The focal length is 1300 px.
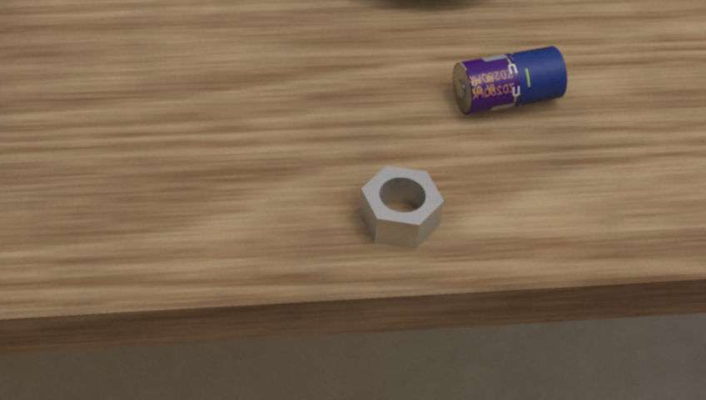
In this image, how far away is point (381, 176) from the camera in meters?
0.582

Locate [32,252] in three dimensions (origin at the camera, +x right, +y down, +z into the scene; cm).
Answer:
(-13.9, 2.3, 56.3)

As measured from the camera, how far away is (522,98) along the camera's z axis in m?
0.628

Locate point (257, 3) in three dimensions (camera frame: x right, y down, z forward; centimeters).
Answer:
(-5.0, -10.3, 68.1)

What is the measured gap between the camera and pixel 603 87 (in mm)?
655

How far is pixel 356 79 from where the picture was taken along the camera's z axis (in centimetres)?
64.7

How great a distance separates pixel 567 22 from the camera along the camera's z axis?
68.7cm

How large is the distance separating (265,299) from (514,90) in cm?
16.4

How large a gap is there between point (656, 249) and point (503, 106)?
0.103 metres

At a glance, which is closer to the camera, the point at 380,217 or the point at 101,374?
the point at 380,217

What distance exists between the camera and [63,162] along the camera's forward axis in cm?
59.8

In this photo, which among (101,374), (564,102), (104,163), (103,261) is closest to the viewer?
(103,261)

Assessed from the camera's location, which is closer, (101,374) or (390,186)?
(390,186)

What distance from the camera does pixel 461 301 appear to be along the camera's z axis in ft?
1.870

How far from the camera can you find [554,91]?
2.070 feet

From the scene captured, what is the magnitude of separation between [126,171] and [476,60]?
175 millimetres

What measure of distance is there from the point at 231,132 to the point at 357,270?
0.100 meters
